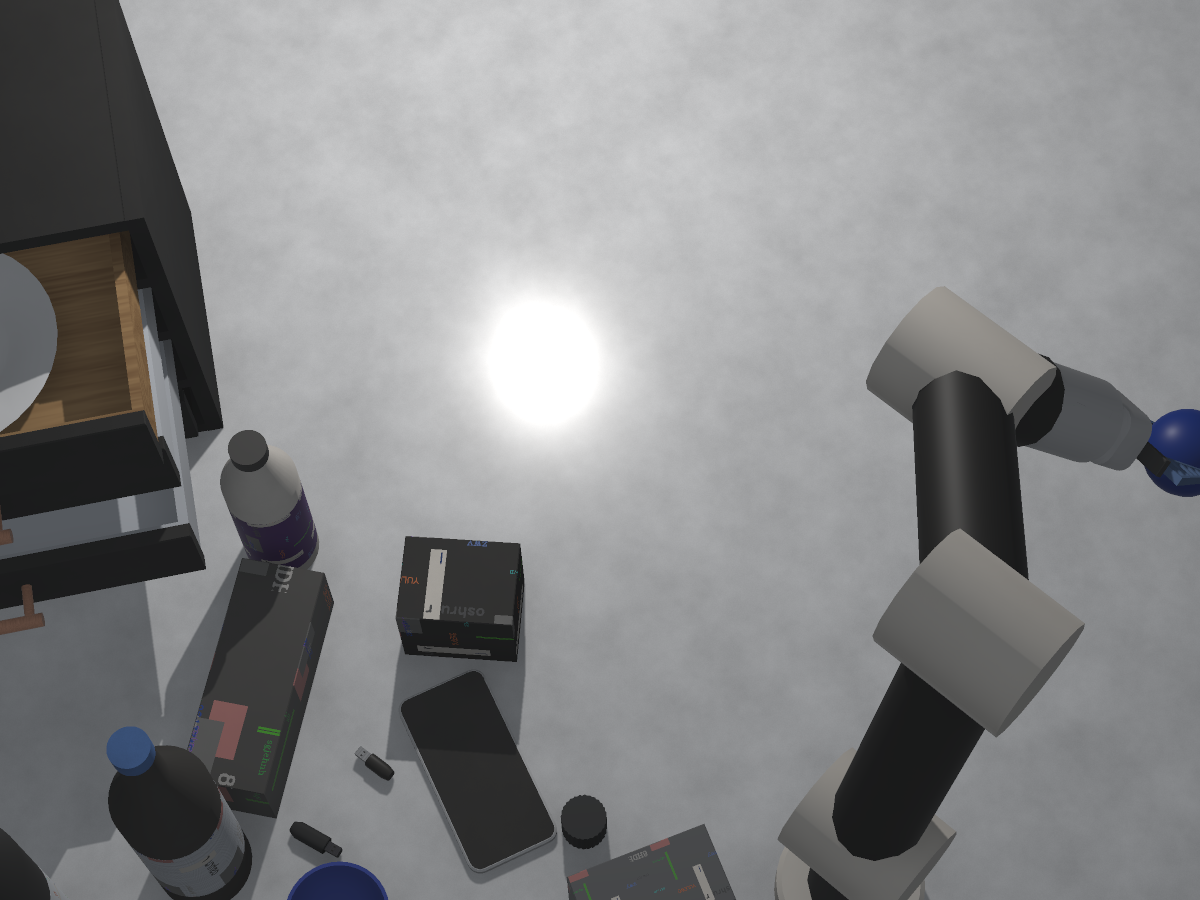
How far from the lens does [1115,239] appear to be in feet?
6.646

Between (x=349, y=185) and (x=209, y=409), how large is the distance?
0.271 m

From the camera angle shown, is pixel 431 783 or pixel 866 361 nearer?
pixel 431 783

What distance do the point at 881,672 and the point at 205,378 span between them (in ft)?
2.006

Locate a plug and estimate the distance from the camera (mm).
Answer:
(314, 839), 1789 mm

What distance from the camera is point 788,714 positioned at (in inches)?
72.45

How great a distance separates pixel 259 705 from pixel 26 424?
29.4 centimetres

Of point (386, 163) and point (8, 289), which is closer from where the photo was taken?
point (8, 289)

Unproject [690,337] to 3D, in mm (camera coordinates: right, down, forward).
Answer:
(80, -99, 1989)

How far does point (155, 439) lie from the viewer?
5.319 ft

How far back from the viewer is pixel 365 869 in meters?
1.761

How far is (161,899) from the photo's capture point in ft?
5.846

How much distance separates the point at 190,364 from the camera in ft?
6.050

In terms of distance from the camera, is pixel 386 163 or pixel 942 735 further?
pixel 386 163

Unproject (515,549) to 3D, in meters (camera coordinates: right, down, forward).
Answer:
(-0.068, 0.080, 1.812)

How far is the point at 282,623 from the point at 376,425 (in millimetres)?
228

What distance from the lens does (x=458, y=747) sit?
5.982 ft

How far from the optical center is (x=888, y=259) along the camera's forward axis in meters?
2.020
